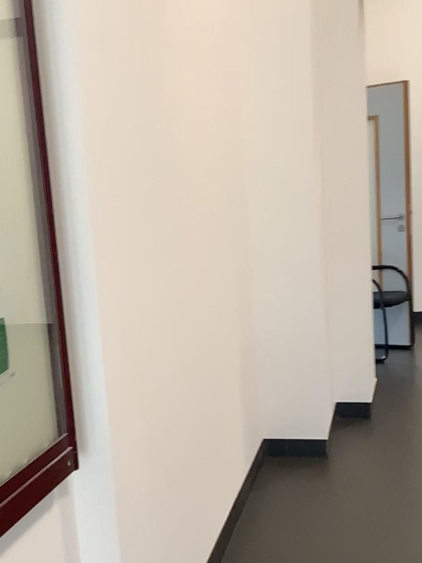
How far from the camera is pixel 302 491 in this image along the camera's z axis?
4.00m

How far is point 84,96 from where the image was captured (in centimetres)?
210

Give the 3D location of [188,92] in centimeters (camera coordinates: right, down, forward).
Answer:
(-8, -67, 323)

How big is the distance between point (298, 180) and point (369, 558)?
1895 millimetres

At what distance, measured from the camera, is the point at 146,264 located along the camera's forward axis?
2.57m

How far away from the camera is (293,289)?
4457 mm

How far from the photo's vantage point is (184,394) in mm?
2962

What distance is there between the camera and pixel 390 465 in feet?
14.1

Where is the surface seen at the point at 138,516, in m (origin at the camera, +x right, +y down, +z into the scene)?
(-0.19, 0.63, 2.37)

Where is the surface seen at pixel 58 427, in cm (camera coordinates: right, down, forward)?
(-35, 34, 205)

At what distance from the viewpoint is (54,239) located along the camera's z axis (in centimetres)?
205

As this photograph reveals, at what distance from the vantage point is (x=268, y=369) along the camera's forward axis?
174 inches

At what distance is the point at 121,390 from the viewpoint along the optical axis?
7.52 feet
